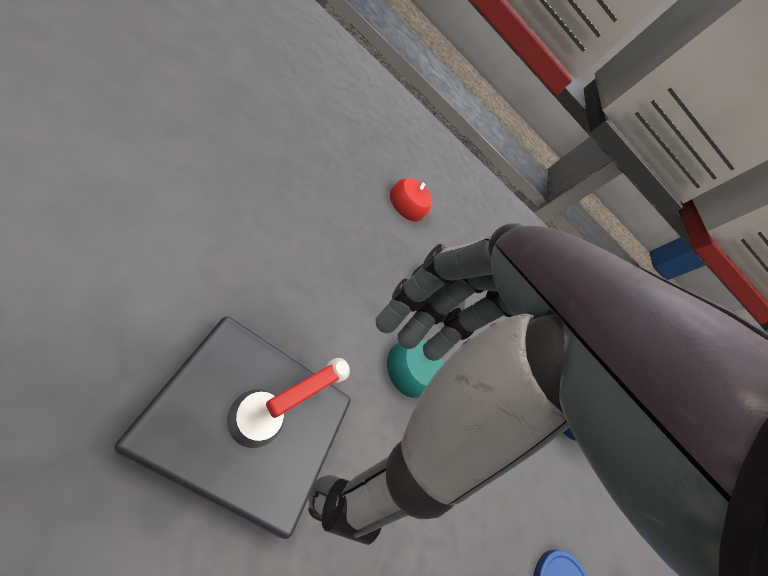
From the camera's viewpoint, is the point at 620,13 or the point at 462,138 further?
the point at 462,138

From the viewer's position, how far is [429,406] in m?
0.092

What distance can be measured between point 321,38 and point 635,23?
1.374 meters

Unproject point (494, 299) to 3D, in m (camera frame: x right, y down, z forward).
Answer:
(0.059, 0.006, 0.188)

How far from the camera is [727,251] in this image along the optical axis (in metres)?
1.774

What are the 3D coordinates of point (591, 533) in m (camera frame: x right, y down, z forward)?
(0.276, 0.327, 0.473)

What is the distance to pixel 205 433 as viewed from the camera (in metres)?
0.259

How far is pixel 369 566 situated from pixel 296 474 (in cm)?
10.8

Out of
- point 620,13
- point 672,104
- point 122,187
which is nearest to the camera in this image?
point 122,187

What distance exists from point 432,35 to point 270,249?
12.320 ft

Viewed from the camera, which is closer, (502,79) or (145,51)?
(145,51)

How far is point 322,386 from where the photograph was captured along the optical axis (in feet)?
0.932

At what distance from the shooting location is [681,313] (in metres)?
0.063

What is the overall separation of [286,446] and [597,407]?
274 mm

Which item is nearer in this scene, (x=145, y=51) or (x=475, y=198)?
(x=145, y=51)

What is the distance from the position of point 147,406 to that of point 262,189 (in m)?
0.258

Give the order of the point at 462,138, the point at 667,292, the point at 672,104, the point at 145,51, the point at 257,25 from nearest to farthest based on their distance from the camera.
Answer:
1. the point at 667,292
2. the point at 145,51
3. the point at 257,25
4. the point at 672,104
5. the point at 462,138

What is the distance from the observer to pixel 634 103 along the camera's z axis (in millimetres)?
1493

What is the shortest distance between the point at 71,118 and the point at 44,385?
0.244m

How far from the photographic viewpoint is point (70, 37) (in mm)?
359

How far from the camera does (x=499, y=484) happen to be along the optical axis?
0.421m

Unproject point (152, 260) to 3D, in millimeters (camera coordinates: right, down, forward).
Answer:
(-203, -24, 311)

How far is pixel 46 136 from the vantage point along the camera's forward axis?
30.6 centimetres
